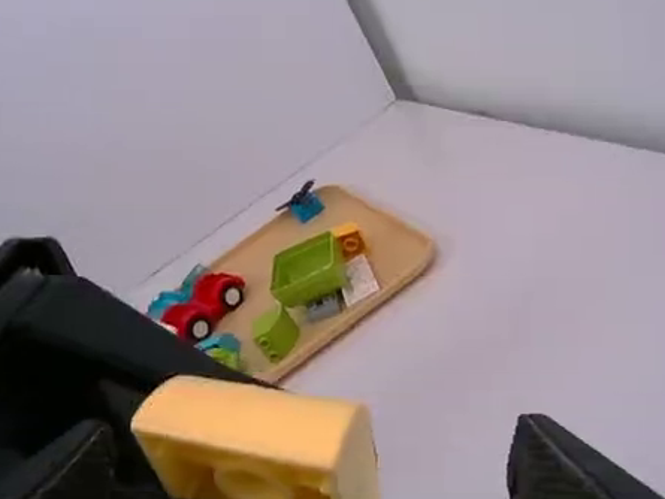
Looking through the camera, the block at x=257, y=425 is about 0.09 metres away.
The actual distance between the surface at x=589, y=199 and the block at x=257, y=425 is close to 0.46 metres.
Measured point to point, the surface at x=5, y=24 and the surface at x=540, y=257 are 0.63 metres apart.
